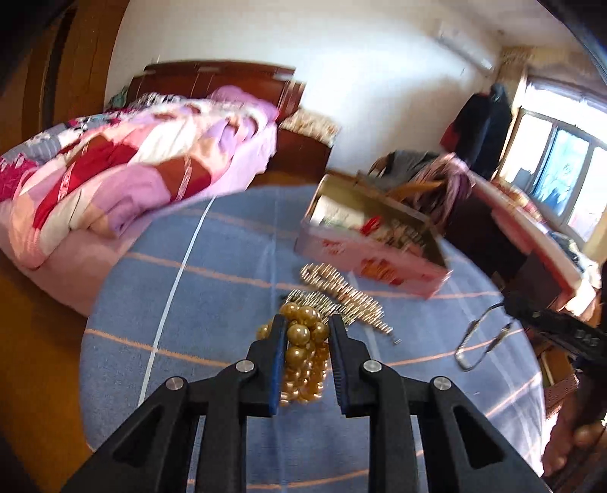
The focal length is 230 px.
Say how much deeper point (395, 96) sits than point (478, 334). Answer in inches. Number only.

64.1

what depth is the blue checked tablecloth near (212, 296) at
Answer in inches. Number only. Write 'missing' for anything that's not in the picture.

7.5

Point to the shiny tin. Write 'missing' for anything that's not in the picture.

missing

